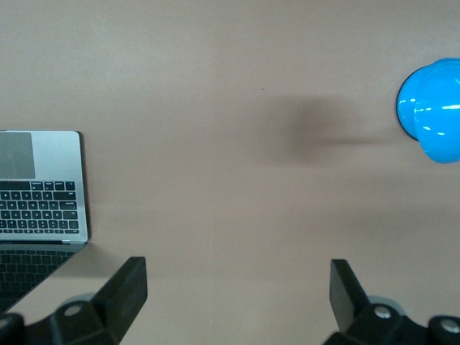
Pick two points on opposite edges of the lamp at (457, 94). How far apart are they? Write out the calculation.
Physical span ≈ 10.8 cm
Edge pixels: (457, 58), (457, 161)
Span in pixels = 161 - 58 = 103 px
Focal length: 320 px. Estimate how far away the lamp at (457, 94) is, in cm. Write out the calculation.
Depth = focal length · physical span / span in pixels = 320 · 10.8 / 103 = 33.6 cm
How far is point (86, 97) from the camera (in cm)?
55.3
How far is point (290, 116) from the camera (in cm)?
56.4
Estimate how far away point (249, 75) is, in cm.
55.1
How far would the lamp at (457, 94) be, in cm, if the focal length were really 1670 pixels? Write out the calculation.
Depth = focal length · physical span / span in pixels = 1670 · 10.8 / 103 = 175.1 cm
